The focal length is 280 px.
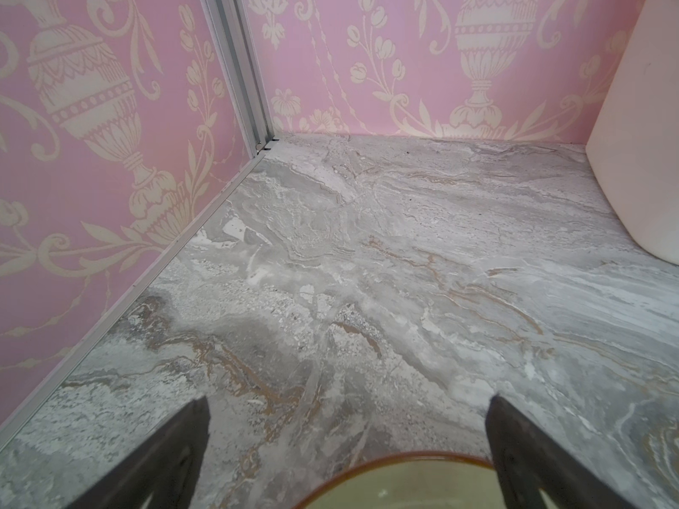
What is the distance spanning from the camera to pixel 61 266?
0.805ft

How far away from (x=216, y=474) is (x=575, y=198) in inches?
13.48

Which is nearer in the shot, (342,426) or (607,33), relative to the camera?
(342,426)

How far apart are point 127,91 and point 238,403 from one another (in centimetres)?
29.0

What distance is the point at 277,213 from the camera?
0.290 metres

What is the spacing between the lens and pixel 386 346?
182mm

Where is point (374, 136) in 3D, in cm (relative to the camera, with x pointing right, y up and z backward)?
(4.8, 15.2, -39.0)

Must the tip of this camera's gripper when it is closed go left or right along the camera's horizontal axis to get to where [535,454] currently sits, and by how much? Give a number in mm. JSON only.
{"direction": "right", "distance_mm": 46}

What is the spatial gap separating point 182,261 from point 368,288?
166mm

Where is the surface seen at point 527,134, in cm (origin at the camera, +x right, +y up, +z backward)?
(25.0, 14.9, -37.0)

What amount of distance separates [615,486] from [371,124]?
415 mm

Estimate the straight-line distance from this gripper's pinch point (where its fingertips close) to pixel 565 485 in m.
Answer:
0.058

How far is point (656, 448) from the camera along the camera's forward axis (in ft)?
0.437

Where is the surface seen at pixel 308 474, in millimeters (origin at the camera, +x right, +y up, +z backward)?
(-15, -101, -142)

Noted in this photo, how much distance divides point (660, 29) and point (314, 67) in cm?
34.5

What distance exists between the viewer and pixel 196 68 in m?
0.349

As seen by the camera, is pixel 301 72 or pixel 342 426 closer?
pixel 342 426

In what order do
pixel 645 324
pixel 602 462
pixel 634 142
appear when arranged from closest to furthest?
pixel 602 462, pixel 645 324, pixel 634 142

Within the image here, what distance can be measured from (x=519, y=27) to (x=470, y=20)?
5.3 cm

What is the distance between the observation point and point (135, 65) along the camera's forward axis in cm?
28.1

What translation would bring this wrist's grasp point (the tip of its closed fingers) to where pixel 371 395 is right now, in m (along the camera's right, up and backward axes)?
(0.016, -0.026, -0.068)

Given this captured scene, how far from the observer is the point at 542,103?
34.4 cm

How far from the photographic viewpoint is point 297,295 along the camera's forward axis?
21.8cm

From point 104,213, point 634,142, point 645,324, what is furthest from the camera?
point 104,213

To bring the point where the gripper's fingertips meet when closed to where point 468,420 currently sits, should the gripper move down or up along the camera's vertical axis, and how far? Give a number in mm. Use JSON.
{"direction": "down", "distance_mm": 33}

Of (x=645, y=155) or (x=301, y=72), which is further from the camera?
(x=301, y=72)

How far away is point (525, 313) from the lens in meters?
0.188
